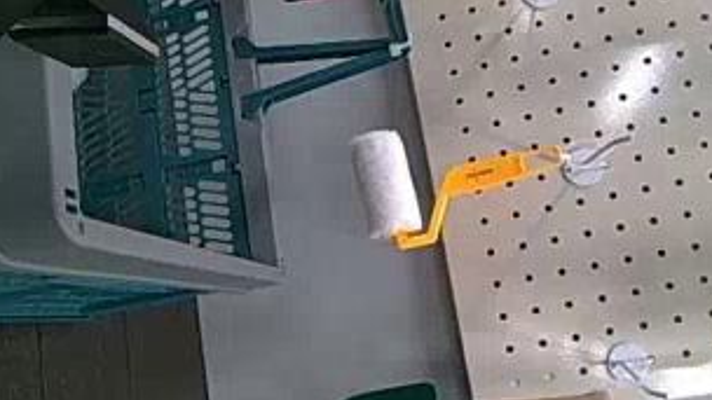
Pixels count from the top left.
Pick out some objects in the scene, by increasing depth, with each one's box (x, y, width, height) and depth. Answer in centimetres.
- yellow paint roller: [351, 131, 216, 119], 37.0 cm
- orange plastic tool: [393, 145, 174, 105], 39.5 cm

